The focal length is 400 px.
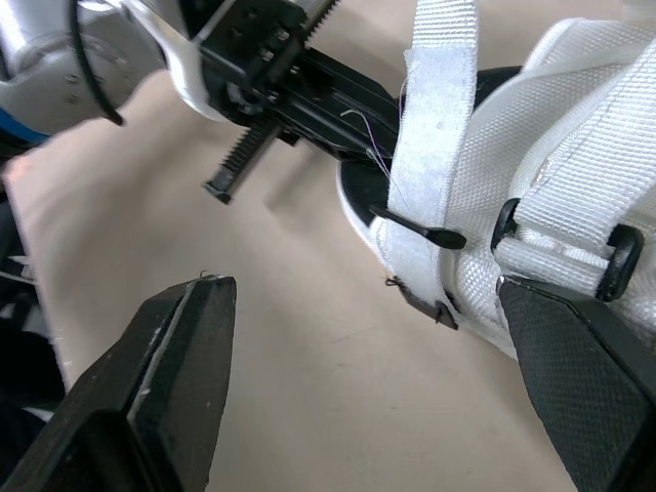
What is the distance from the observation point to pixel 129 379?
59mm

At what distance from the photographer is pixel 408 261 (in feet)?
0.392

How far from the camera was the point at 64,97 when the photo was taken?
0.647 feet

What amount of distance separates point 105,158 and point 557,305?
302 millimetres

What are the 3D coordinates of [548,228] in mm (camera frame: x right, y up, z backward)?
(48, 4, -88)

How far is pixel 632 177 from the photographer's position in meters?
0.076

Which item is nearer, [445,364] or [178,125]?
[445,364]

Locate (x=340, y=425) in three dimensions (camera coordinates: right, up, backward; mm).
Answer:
(4, -67, -151)

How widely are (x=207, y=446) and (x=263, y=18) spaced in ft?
0.485

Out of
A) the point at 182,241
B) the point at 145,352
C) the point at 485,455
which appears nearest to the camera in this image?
the point at 145,352

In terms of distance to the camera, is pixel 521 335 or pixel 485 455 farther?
pixel 485 455

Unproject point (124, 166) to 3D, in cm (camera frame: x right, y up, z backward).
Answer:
(-14.0, 5.5, -27.3)

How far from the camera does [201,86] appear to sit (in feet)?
0.557

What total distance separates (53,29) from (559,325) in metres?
0.228

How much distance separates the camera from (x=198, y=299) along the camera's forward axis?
0.256ft

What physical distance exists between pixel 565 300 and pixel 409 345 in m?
0.086

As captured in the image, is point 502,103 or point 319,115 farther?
point 319,115

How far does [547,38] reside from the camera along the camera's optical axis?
123 millimetres

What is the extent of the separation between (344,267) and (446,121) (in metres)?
0.092

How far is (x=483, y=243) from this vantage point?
0.106 m

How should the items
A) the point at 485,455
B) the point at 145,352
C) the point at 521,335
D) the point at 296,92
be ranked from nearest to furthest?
the point at 145,352, the point at 521,335, the point at 485,455, the point at 296,92

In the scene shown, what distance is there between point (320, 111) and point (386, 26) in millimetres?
115

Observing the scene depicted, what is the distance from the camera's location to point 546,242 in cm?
9.0
